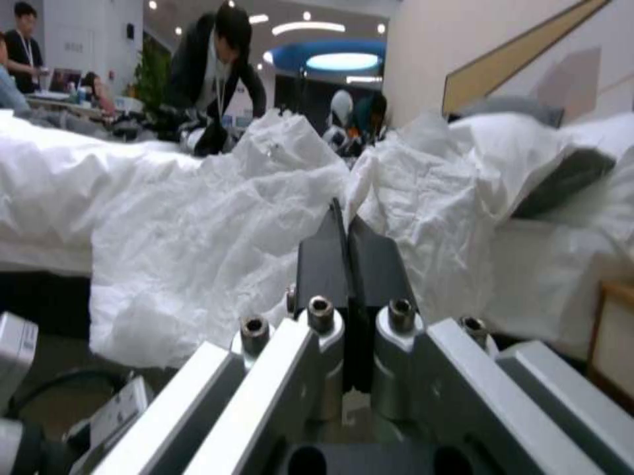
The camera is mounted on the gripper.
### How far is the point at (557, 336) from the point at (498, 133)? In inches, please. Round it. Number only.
15

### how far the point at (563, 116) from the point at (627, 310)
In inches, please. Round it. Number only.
28

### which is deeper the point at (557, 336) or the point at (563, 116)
point at (563, 116)

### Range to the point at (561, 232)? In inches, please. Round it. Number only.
29

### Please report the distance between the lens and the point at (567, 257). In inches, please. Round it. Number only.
29

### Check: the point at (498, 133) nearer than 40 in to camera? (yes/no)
yes

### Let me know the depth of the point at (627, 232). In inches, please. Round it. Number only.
28

